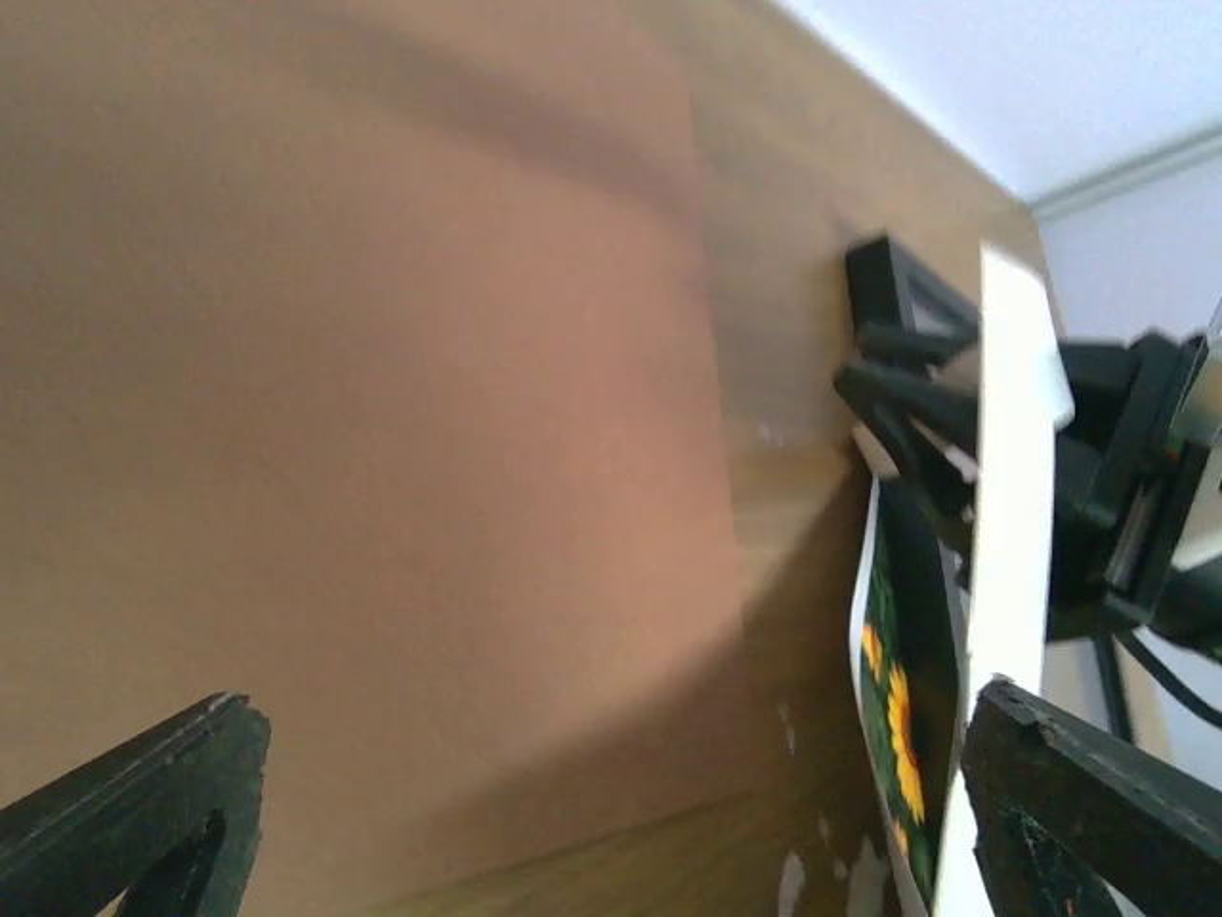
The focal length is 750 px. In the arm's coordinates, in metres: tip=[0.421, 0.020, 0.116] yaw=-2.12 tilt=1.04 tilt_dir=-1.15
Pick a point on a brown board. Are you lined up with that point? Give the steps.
Brown board: pixel (363, 459)
Going straight down, the gripper lands at: (302, 740)
Offset right in the picture ≈ 0.006 m
Offset up in the picture ≈ 0.066 m
Picture right, in the arm's axes = (cos(yaw), sin(yaw)) = (cos(-2.12), sin(-2.12)) = (-0.522, -0.853)
Picture up, in the arm's axes = (-sin(yaw), cos(yaw)) = (0.853, -0.522)
Move = offset right × picture right + offset up × picture up = 0.006 × (-0.522, -0.853) + 0.066 × (0.853, -0.522) = (0.053, -0.040) m
Goal = tip + move = (0.421, 0.020) + (0.053, -0.040) = (0.474, -0.020) m
Distance to move = √(0.053² + (-0.040)²) = 0.066 m
Lined up (within 0.02 m)? 0.066 ≥ 0.02, so no
